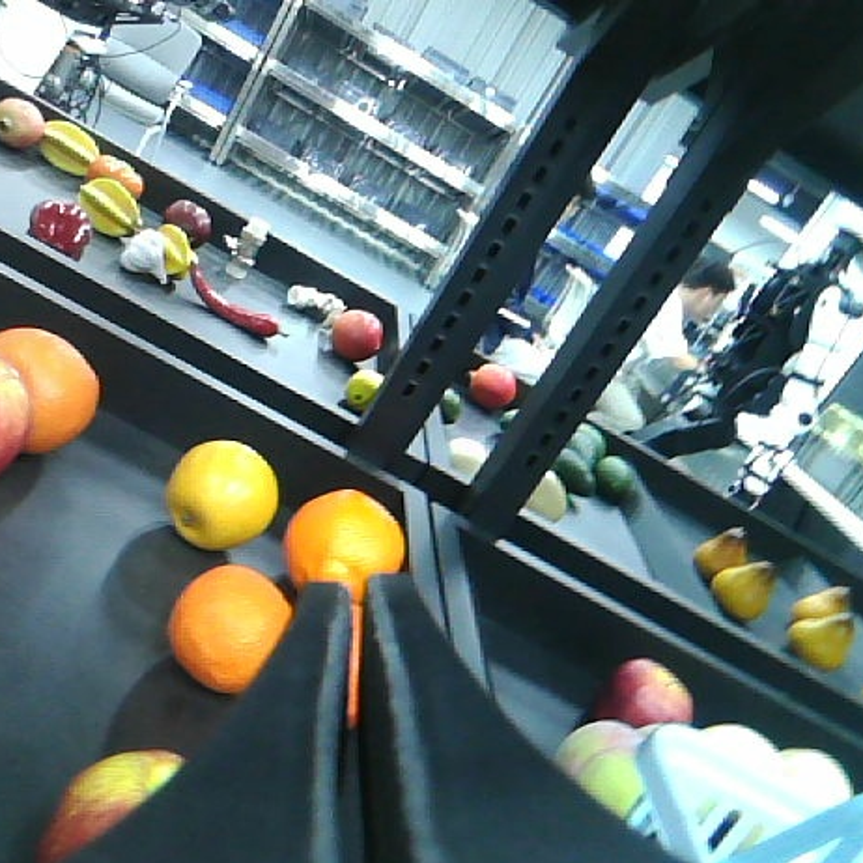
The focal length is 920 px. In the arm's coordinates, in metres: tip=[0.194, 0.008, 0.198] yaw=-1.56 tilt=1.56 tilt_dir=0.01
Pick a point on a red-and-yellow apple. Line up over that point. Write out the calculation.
Red-and-yellow apple: pixel (109, 796)
Where the gripper would land: below the picture
Error right in the picture ~ 0.027 m
Error up in the picture ~ 0.181 m
Picture right, in the arm's axes = (cos(yaw), sin(yaw)) = (cos(-1.56), sin(-1.56)) = (0.011, -1.000)
Picture up, in the arm's axes = (-sin(yaw), cos(yaw)) = (1.000, 0.011)
Move = error right * picture right + error up * picture up = 0.027 * (0.011, -1.000) + 0.181 * (1.000, 0.011) = (0.181, -0.025) m
Goal = tip + move = (0.194, 0.008) + (0.181, -0.025) = (0.375, -0.017) m
Length of the move = sqrt(0.181**2 + (-0.025)**2) = 0.183 m
Lined up before the move (within 0.02 m)? 0.183 >= 0.02, so no
